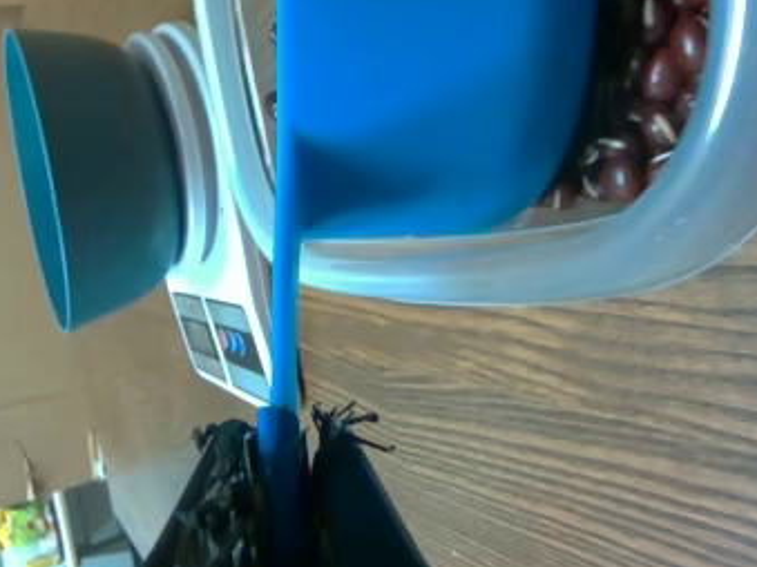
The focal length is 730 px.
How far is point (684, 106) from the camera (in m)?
0.106
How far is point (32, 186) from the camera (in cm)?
46.9
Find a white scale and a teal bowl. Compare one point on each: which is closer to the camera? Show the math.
White scale: pixel (215, 280), depth ~ 40.0 cm
Teal bowl: pixel (97, 155), depth ~ 33.2 cm
Comparison: 33.2 < 40.0
Answer: teal bowl
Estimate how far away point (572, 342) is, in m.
0.200
